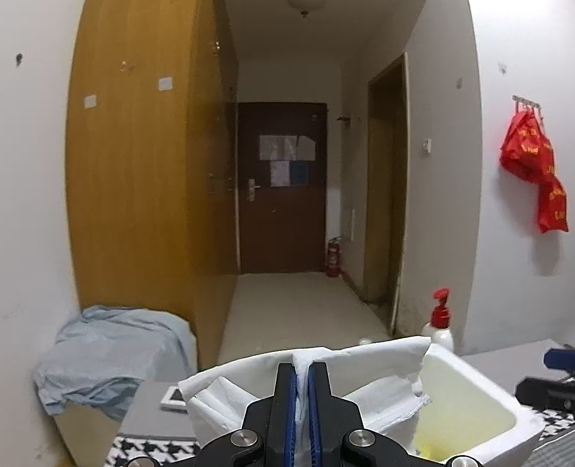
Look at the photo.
Query: In this photo, does the point at [153, 364] lie less than 2 feet from the point the shot was taken from? (yes/no)
Result: no
Query: Estimate the camera's range to the point at [175, 21]. [feet] Roughly is fine. Use a full sentence.
Result: The camera is separated from the point at [175, 21] by 4 feet.
Query: ok so the point at [133, 91] and the point at [339, 239], which one is further away from the camera in this shot
Use a full sentence.
Result: Of the pair the point at [133, 91] and the point at [339, 239], the one farther out is the point at [339, 239].
Query: What distance is the point at [184, 287] from the camera at, in feet? Roughly is fine. Use a full sentence.
Result: The point at [184, 287] has a depth from the camera of 5 feet.
Query: Estimate depth: the point at [184, 142]. [feet] Roughly is fine. Use a full sentence.
Result: The image puts the point at [184, 142] at a depth of 4 feet.
Query: Tell me how far it is between the point at [262, 381] and the point at [184, 287]. [feet] Roughly is fine. Use a full sentence.
Result: The direct distance between the point at [262, 381] and the point at [184, 287] works out to 4 feet.
